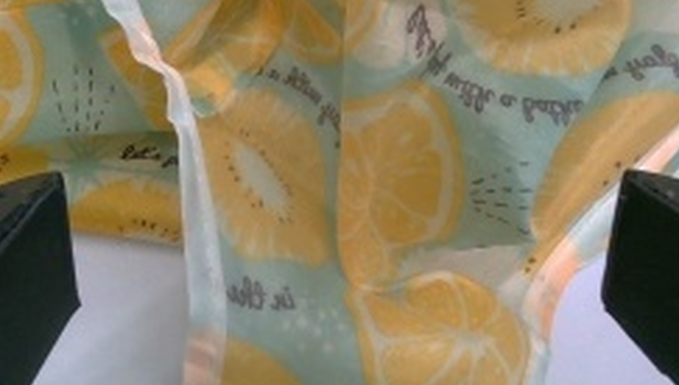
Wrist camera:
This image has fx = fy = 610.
Point (454, 9) and point (588, 361): which one is nearer to the camera? Tell me briefly. -> Going with point (454, 9).
Point (604, 152) and point (132, 269): which one is nearer to the camera? Tell me briefly. -> Going with point (604, 152).
Report the depth value at point (46, 87). Tell me briefly. -> 145 millimetres or so.
Can you estimate how far point (375, 57) is from point (604, 152)? Tell me briefly. -> Estimated: 54 millimetres.
distance camera point (375, 57)
Tell me briefly. -> Close to 128 millimetres.
